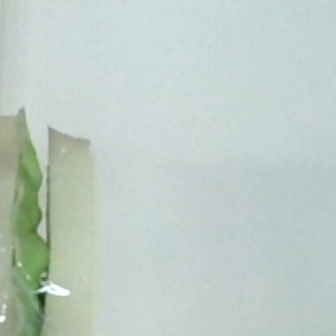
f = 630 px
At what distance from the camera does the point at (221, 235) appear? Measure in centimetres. 33.0
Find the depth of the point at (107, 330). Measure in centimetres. 32.3
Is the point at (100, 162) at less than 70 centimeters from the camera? yes
